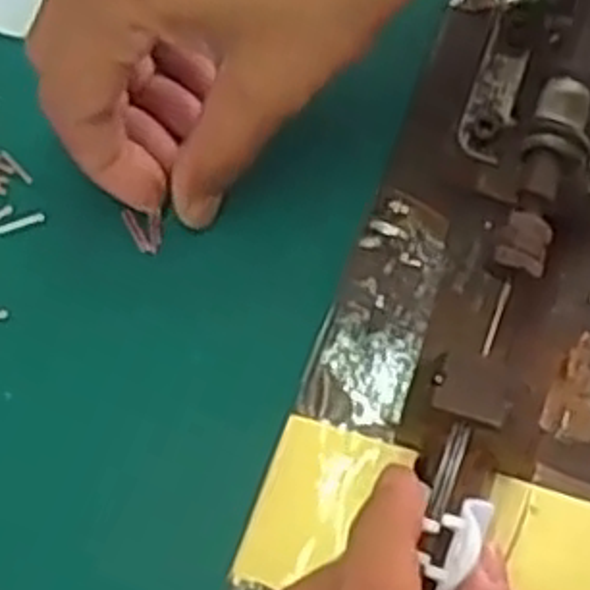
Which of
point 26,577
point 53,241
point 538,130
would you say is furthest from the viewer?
point 53,241

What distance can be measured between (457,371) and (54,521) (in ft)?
0.437

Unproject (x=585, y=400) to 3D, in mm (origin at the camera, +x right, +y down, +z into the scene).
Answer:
(86, 31, 325)

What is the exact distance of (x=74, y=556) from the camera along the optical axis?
332 mm

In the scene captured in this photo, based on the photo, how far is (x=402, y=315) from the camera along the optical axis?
339 mm

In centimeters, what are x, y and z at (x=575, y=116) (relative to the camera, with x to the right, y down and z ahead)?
(7.6, -4.8, 30.1)

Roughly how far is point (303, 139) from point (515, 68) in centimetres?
7.2

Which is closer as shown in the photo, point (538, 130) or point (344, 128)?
point (538, 130)

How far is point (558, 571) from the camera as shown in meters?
0.307

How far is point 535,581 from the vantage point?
1.005ft

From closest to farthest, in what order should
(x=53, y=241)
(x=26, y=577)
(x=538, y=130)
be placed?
(x=538, y=130) → (x=26, y=577) → (x=53, y=241)

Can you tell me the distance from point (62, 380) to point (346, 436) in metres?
0.091

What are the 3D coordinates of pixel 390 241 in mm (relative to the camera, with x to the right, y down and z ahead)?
(30, -16, 348)

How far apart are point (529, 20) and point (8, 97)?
6.72 inches

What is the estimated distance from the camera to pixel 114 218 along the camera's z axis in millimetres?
368

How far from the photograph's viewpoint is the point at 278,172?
36.9cm

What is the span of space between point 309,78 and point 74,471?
0.135 metres

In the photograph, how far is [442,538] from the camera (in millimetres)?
273

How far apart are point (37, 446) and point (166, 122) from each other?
0.109 m

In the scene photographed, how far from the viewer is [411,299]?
34.0 cm

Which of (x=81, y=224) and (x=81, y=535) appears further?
(x=81, y=224)

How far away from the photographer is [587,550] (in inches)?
12.12
